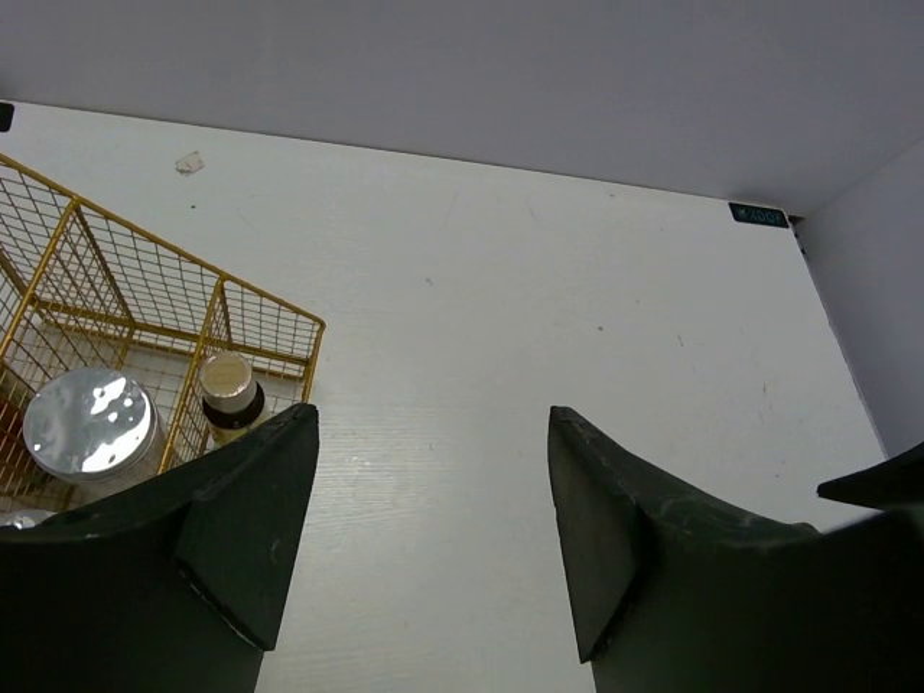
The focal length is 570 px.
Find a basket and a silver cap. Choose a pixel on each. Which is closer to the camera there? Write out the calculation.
Basket: at (149, 289), depth ≈ 49.7 cm
Silver cap: at (91, 422), depth ≈ 28.4 cm
Compare the depths: 28.4 < 49.7
Answer: silver cap
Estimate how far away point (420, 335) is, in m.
0.574
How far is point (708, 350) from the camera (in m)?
0.695
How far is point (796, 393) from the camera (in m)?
0.716
